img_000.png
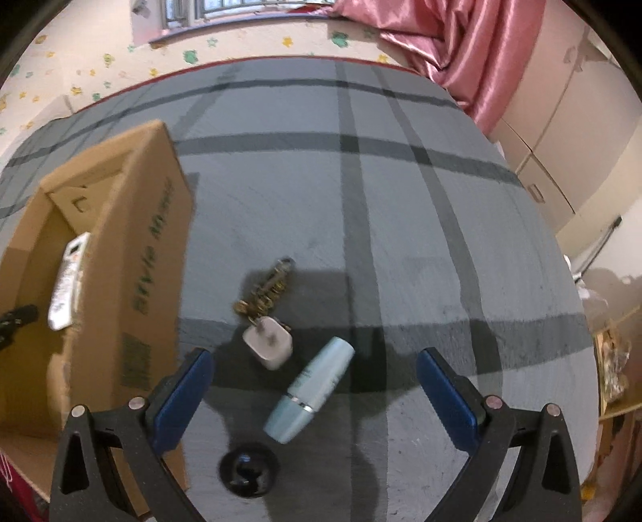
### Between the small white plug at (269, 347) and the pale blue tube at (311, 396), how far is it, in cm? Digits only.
4.4

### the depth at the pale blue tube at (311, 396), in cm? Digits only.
15.2

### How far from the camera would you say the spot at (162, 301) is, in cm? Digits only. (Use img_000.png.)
16.6

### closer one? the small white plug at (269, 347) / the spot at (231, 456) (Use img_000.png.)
spot at (231, 456)

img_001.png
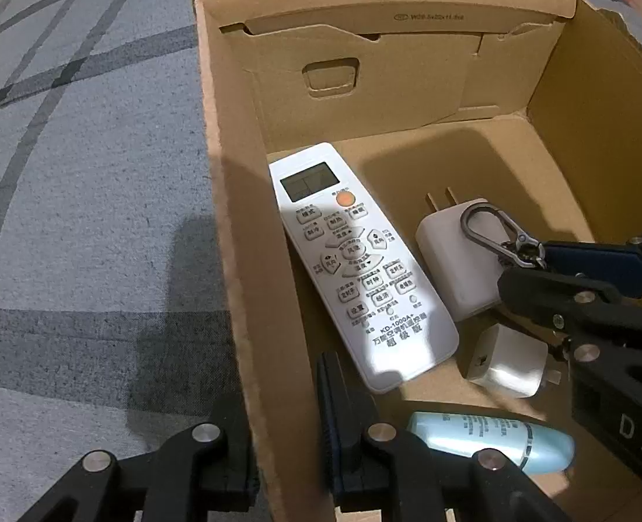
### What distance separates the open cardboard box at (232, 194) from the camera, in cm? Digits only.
8.1

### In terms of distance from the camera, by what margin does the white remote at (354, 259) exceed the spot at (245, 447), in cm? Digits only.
9.2

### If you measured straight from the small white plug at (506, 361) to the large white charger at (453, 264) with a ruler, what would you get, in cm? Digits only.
5.0

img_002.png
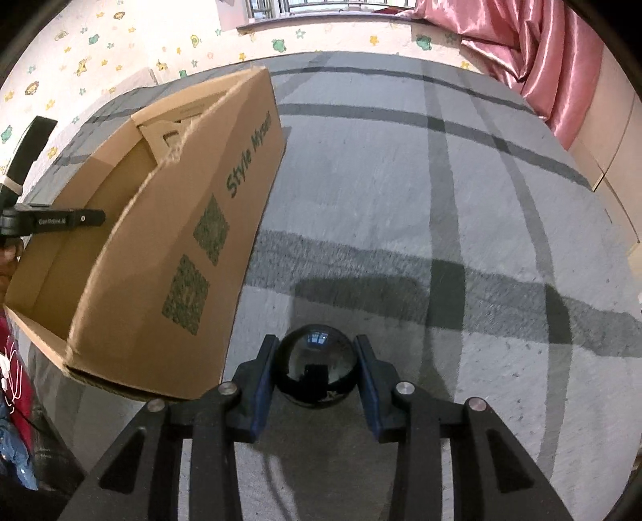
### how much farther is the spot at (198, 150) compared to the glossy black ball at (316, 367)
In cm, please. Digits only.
2.6

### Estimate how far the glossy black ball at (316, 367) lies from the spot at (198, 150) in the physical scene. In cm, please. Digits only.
12.9

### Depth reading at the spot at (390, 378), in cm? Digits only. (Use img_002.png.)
8.4

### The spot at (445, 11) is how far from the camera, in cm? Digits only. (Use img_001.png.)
14.3

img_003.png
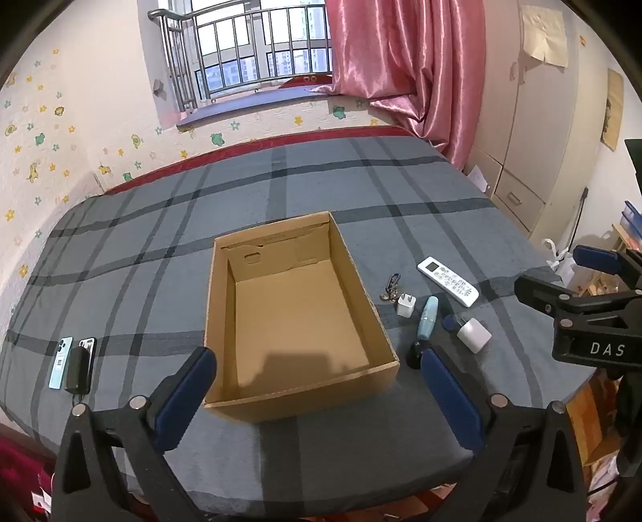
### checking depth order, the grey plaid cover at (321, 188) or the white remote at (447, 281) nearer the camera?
white remote

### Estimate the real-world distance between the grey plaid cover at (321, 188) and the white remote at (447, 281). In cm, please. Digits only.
45.8

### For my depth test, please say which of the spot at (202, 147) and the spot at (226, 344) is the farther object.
spot at (202, 147)

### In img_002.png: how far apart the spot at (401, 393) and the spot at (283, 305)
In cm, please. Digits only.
11.4

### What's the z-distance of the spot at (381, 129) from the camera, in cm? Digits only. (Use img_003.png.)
119.8

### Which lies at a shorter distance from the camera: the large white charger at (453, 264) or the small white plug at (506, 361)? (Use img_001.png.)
small white plug

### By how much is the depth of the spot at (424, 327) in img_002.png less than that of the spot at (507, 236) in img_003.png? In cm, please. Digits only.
34.9

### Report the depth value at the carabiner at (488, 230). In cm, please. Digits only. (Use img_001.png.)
16.3

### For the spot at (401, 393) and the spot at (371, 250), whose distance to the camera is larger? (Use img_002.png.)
spot at (371, 250)

